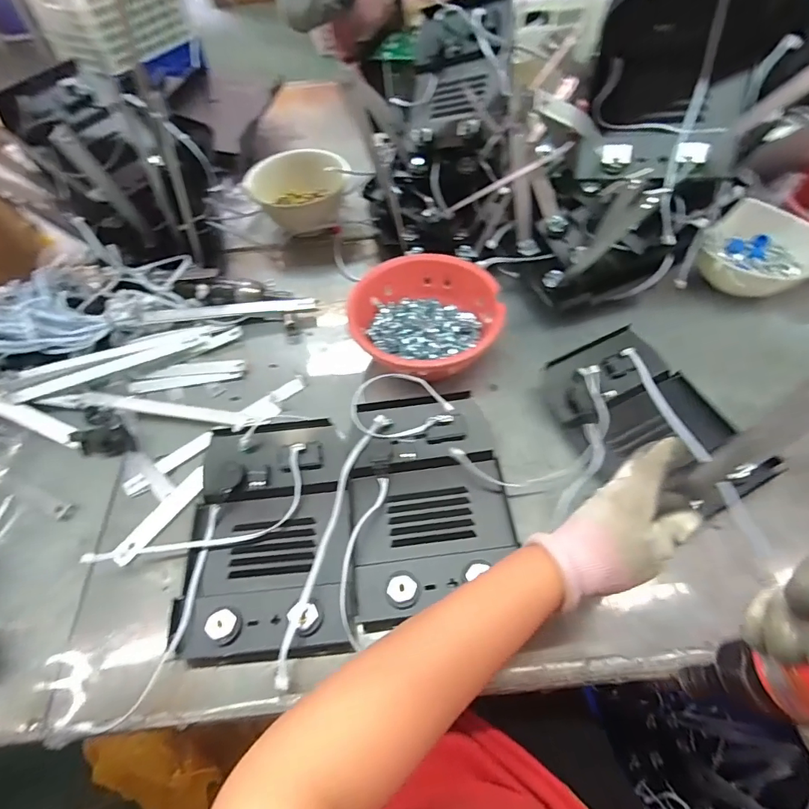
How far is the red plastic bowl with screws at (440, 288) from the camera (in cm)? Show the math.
Edges: (346, 314), (507, 314)
Physical size ≈ 19.2 cm
Apparent size = 507 - 346 = 161 px
Focal length ≈ 450 px
Distance from the camera = focal length · physical size / apparent size = 450 · 19.2 / 161 = 53.7 cm
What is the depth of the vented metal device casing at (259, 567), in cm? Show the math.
Edges: (264, 427), (264, 661)
Physical size ≈ 21.8 cm
Apparent size = 661 - 427 = 234 px
Distance from the camera = focal length · physical size / apparent size = 450 · 21.8 / 234 = 41.9 cm
